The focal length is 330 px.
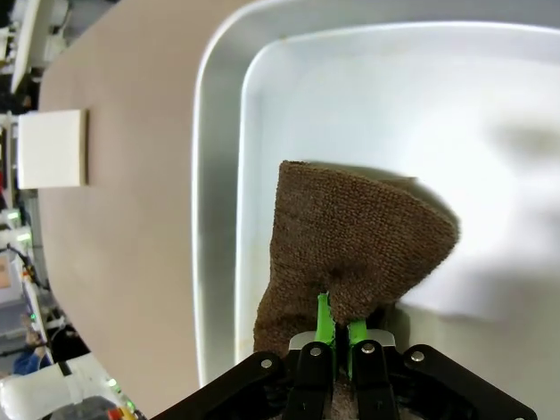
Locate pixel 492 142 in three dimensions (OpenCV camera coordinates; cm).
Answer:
(8.7, -2.8, 11.2)

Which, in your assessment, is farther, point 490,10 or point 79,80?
point 79,80

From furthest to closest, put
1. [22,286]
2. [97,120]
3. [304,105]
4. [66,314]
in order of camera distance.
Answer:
[22,286] → [66,314] → [97,120] → [304,105]

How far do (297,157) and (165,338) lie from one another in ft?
0.757

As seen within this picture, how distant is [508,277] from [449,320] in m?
0.034

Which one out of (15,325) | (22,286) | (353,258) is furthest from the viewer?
(15,325)

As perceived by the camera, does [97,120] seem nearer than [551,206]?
No

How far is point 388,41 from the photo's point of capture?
0.133 m

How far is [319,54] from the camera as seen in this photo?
157 mm

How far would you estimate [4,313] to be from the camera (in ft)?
12.161

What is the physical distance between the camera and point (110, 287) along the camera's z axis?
1.227ft

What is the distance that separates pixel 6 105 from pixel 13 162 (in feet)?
1.183

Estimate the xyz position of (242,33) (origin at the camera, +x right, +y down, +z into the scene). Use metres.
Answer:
(-0.021, -0.101, 0.166)

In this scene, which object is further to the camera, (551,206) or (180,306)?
(180,306)

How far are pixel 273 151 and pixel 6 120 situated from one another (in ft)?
6.887

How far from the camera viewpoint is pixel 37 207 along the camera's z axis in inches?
65.18

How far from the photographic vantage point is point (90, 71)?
0.364m

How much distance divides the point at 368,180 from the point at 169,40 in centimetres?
21.3

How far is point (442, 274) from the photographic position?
129 millimetres

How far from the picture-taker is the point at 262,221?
194mm

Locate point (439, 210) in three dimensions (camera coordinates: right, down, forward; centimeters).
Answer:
(6.8, 0.0, 12.8)

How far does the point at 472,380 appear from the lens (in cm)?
7.4

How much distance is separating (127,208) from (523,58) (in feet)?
1.116
